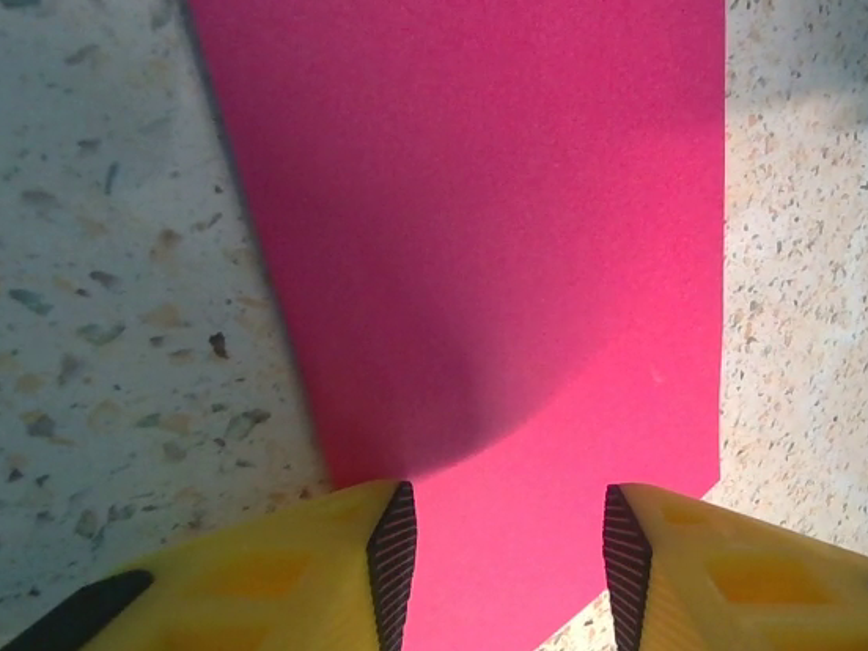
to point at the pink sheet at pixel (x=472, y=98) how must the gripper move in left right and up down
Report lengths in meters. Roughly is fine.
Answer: Left by 0.01 meters, up by 0.06 meters.
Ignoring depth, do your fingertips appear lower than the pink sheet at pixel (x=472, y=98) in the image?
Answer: Yes.
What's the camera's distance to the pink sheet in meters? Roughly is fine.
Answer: Roughly 0.09 meters.
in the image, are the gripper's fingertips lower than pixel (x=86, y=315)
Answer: Yes.
